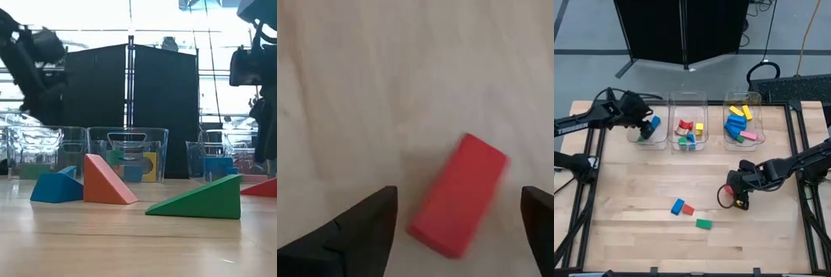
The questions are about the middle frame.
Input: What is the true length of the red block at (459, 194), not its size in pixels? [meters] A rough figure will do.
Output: 0.06 metres
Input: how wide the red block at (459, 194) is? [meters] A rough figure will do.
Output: 0.03 metres
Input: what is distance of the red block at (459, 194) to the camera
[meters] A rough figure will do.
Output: 0.13 metres
